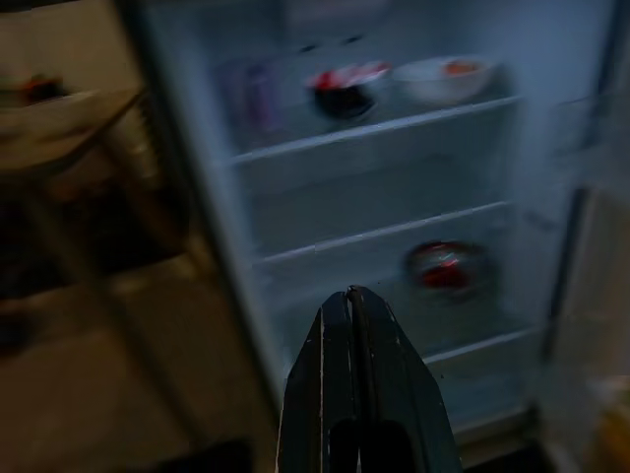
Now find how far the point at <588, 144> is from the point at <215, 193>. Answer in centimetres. 43.8 cm.
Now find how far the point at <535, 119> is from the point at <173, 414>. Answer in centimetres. 89.2 cm.
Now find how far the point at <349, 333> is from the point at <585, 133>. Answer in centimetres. 50.6 cm.
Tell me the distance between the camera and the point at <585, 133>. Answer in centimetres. 46.3 cm.
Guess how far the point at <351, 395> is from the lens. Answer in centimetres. 7.0 cm.
